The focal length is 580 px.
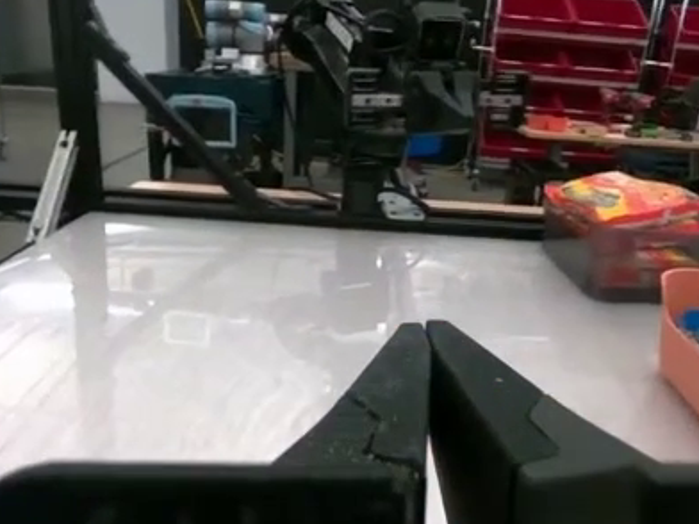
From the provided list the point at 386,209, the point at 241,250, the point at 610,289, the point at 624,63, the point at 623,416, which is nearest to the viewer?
the point at 623,416

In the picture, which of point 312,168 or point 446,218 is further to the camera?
point 312,168

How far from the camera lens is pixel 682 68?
3.93m

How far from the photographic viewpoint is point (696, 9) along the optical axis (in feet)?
12.72

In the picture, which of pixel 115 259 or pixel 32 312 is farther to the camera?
pixel 115 259

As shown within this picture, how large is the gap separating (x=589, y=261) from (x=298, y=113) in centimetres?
249.3

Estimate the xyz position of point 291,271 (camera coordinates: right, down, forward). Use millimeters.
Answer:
(-59, 10, 599)

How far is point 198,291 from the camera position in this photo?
0.54 metres

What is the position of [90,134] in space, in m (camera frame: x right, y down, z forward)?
(-0.320, -0.158, 0.714)

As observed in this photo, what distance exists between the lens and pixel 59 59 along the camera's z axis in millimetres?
671

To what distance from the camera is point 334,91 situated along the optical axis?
776 mm

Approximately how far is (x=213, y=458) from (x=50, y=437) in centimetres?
9.7

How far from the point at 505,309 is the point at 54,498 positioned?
54.0cm

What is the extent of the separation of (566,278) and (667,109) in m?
3.10

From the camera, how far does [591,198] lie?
1.956 feet

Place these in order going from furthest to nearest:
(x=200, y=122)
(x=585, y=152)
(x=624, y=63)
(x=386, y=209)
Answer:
(x=624, y=63) > (x=585, y=152) > (x=200, y=122) > (x=386, y=209)

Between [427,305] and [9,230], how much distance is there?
1.631 feet

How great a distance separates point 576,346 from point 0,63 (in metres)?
4.47

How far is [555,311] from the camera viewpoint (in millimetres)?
552

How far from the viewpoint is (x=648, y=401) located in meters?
0.42

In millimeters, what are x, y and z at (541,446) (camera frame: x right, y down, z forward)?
(20, 20, 61)

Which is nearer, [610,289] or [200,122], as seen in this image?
[610,289]

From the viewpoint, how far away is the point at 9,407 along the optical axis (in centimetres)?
36.6
